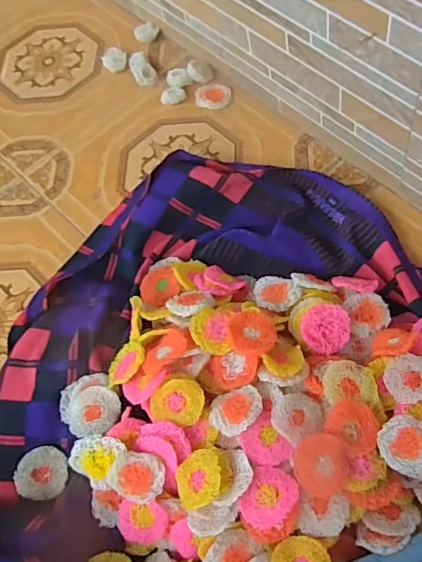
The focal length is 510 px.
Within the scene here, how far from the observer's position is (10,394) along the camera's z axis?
712 millimetres

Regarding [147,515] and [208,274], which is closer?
[147,515]

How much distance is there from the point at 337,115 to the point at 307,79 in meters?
0.071

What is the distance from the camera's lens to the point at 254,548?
1.776ft

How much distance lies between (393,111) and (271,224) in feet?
0.769

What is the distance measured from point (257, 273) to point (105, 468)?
13.43 inches

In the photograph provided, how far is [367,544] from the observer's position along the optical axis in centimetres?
50.6

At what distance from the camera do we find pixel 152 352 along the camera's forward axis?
661mm

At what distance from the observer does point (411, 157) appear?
2.267 feet

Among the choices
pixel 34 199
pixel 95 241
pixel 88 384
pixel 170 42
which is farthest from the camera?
pixel 170 42

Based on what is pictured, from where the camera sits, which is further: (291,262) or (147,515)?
(291,262)

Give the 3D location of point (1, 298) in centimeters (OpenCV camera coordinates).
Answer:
(-30.9, 3.1, 84.3)

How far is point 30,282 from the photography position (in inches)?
33.40

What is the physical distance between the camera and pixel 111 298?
0.760 metres

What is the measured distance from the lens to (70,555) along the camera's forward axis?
61.8 centimetres

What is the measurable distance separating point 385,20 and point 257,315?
377 mm

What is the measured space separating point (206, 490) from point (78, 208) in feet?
1.721

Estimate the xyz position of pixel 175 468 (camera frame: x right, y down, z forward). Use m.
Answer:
(-0.037, 0.222, 0.597)

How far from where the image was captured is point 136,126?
947mm

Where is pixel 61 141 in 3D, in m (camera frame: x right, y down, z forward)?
(-0.249, -0.239, 0.965)

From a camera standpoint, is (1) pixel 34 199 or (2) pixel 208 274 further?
(1) pixel 34 199

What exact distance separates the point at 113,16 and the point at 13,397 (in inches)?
30.65

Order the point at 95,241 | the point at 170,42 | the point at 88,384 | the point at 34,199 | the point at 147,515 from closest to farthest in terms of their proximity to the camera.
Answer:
1. the point at 147,515
2. the point at 88,384
3. the point at 95,241
4. the point at 34,199
5. the point at 170,42
